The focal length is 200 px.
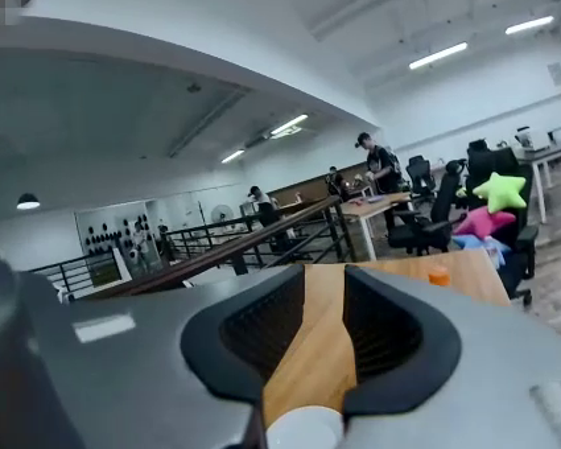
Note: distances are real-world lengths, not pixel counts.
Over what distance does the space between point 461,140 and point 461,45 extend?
2250mm

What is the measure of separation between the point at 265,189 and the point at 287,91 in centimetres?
460.3

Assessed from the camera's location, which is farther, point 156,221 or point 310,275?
point 156,221

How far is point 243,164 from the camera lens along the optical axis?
6226 mm

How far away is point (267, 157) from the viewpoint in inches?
233.30

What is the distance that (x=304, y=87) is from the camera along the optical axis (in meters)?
1.763

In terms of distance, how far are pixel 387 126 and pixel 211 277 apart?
546.9 centimetres

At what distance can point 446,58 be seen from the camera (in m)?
2.485

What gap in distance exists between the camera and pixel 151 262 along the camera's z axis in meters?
6.773

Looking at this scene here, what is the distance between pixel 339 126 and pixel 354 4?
3493 mm

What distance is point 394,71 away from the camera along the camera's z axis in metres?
3.168

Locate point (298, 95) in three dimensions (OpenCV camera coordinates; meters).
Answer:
(0.153, -1.335, 1.788)

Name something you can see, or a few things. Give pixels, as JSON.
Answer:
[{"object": "pale round dish", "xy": [304, 443]}]

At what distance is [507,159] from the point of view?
0.724 meters

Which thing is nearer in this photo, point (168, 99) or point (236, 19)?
point (236, 19)

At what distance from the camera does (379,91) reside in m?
3.883

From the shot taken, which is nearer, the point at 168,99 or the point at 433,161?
the point at 168,99

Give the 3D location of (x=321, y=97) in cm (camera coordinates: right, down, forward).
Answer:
(45.2, -151.7, 201.6)
